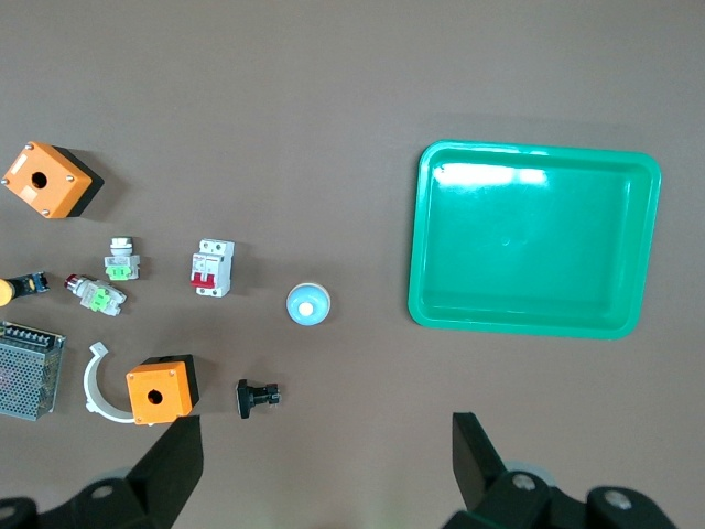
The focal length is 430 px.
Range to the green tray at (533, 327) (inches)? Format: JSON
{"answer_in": 24.2}
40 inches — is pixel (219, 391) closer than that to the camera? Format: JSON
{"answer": true}
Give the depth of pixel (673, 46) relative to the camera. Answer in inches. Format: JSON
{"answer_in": 22.9}
